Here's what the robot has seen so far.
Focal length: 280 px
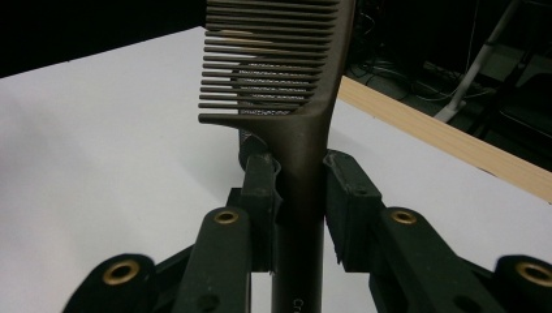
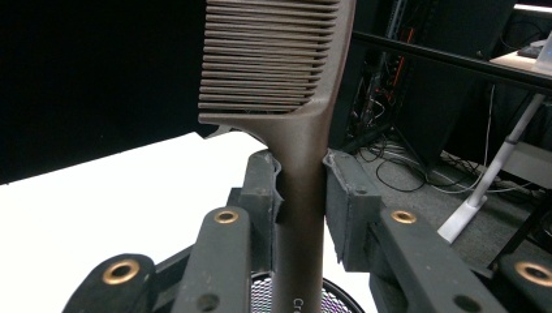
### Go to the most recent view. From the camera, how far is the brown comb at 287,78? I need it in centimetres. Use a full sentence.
From where the picture was taken, the brown comb at 287,78 is about 9.6 cm away.

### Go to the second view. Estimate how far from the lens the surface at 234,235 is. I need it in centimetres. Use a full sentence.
From where the picture was taken, the surface at 234,235 is about 6.3 cm away.

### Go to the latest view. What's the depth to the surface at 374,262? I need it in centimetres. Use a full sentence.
The camera's distance to the surface at 374,262 comes out to 7.2 cm.

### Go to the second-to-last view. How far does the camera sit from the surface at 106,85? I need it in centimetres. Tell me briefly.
The depth at the surface at 106,85 is 40.3 cm.

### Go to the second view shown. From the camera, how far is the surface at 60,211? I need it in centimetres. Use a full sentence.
The distance between the lens and the surface at 60,211 is 30.9 cm.

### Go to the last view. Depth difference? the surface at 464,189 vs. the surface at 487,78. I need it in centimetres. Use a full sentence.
Along the viewing axis, the surface at 464,189 lies beyond the surface at 487,78 by 76.4 cm.

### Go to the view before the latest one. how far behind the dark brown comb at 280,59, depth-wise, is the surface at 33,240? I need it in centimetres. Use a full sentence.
Measured from the camera, the surface at 33,240 sits behind the dark brown comb at 280,59 by 13.9 cm.

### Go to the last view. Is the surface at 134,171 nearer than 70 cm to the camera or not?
Yes.

